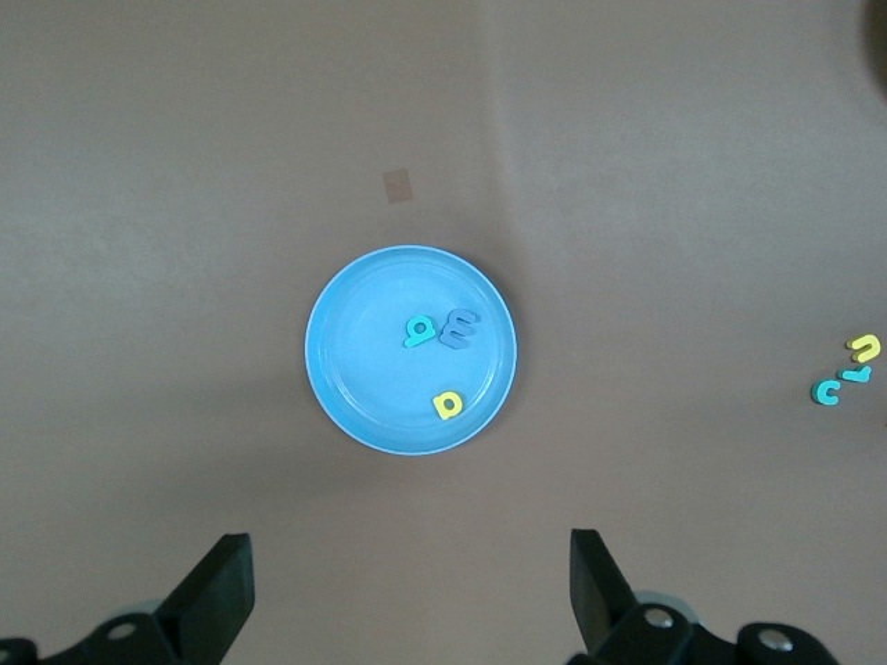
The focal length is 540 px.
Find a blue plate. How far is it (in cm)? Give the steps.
Location: (377, 384)
Edge pixels: (336, 276), (485, 424)
Size in the image = sqrt((485 - 336)^2 + (424 - 276)^2) = 210 px
Physical size: about 19.8 cm
Depth = focal length * physical size / size in the image = 540 * 19.8 / 210 = 50.9 cm
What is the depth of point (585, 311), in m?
0.518
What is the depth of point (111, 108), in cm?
50.4
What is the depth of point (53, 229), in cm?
51.9
